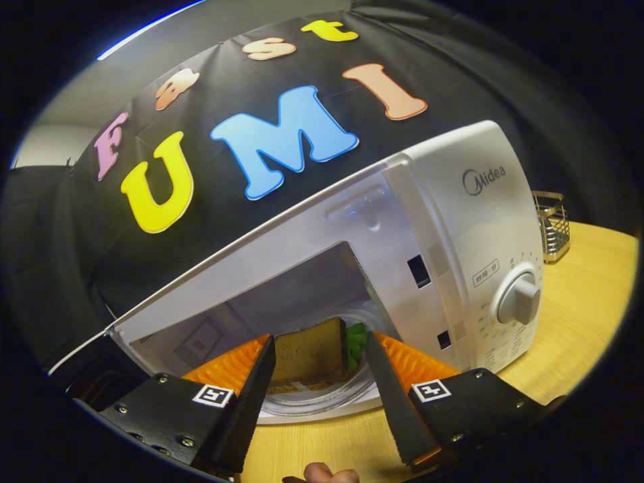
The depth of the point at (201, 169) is 50.7 centimetres.
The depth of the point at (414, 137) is 48.1 centimetres.
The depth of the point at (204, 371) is 8.5 centimetres.
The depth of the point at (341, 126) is 48.6 centimetres.
